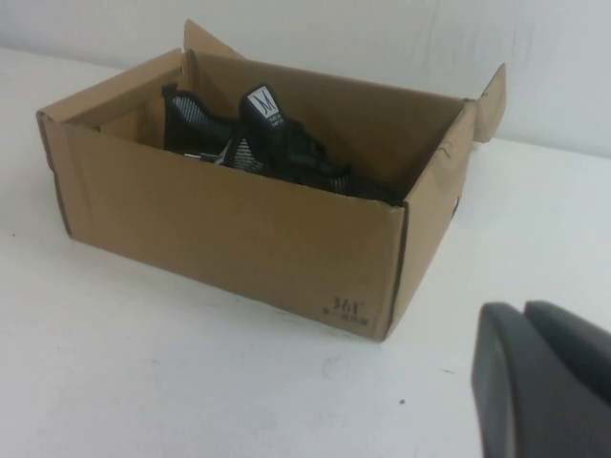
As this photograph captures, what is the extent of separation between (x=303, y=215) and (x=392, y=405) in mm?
144

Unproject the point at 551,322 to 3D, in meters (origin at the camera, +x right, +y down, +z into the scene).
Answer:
(0.046, 0.016, 0.105)

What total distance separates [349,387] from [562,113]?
49.7 centimetres

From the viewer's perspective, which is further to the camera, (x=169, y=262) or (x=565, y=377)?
(x=169, y=262)

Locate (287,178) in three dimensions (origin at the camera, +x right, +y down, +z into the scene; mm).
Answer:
(-9, -51, 520)

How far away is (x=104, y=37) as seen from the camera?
3.116ft

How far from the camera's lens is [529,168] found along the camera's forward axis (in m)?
0.695

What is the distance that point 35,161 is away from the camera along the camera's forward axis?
675mm

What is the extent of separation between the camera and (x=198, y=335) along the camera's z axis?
0.444 metres

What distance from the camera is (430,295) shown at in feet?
1.611

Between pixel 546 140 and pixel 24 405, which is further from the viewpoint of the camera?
pixel 546 140

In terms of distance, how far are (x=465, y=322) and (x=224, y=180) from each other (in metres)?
0.223

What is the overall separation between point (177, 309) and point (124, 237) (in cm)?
8.6

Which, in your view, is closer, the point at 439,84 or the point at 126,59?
the point at 439,84

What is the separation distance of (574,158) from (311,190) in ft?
1.561

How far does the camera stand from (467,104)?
1.664ft

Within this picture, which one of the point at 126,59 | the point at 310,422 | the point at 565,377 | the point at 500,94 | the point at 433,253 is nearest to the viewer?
the point at 565,377

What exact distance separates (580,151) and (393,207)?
0.474m

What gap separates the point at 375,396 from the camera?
0.399 meters

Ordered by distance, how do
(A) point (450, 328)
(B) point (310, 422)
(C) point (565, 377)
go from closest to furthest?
(C) point (565, 377) → (B) point (310, 422) → (A) point (450, 328)

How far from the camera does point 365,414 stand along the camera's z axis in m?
0.387

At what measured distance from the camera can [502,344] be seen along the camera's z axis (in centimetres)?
9.7

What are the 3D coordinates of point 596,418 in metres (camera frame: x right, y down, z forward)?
(0.039, 0.024, 0.076)
